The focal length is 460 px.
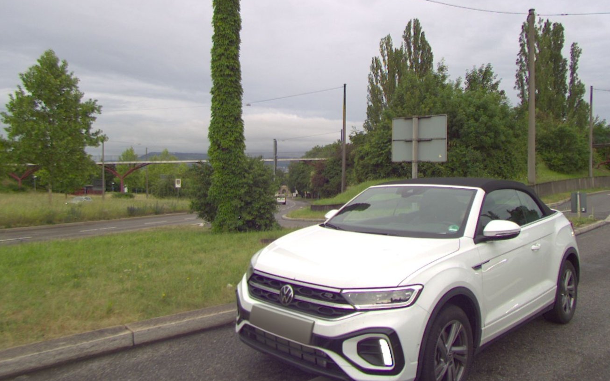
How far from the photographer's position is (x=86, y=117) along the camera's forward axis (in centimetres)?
2977

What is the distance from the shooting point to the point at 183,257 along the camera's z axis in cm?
803

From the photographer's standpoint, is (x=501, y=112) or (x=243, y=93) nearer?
(x=243, y=93)

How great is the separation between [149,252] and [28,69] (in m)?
27.6

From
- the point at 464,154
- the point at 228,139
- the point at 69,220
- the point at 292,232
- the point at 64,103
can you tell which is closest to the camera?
the point at 292,232

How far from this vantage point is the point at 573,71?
7764cm

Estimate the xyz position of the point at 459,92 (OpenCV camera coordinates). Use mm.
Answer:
(12526, -7636, 38180)

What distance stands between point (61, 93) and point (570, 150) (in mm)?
47010

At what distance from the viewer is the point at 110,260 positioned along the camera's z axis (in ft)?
27.8

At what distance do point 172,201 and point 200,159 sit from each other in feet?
106

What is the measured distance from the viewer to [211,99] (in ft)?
51.8

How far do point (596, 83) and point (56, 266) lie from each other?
62362 millimetres

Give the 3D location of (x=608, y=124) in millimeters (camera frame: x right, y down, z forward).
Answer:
(51233, -10828, 80679)

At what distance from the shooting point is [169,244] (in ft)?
35.8

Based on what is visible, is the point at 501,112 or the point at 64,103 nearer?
the point at 64,103

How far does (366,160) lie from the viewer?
3877cm

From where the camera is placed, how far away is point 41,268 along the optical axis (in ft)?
25.2

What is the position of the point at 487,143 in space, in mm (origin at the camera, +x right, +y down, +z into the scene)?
(13421, -3374, 34827)

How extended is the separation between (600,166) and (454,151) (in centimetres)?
4542

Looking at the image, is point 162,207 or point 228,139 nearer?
point 228,139

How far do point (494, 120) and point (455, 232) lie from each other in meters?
33.6

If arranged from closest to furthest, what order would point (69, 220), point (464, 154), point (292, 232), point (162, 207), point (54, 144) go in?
point (292, 232), point (69, 220), point (54, 144), point (464, 154), point (162, 207)

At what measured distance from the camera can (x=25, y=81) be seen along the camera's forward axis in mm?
29642
